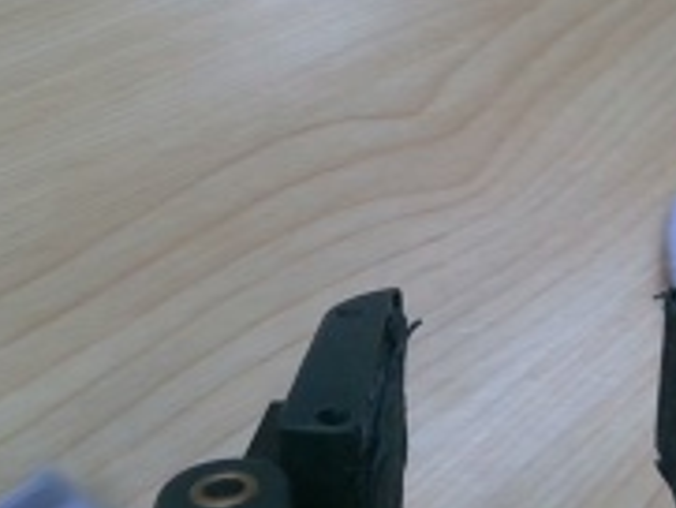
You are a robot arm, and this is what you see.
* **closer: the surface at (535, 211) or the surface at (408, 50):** surface at (535, 211)
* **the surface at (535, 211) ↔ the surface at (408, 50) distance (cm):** 6
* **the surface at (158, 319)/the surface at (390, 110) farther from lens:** surface at (390, 110)
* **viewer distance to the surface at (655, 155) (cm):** 20
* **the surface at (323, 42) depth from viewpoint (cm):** 23
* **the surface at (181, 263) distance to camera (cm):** 19
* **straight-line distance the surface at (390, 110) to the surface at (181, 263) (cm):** 7
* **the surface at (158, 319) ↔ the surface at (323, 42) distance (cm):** 9
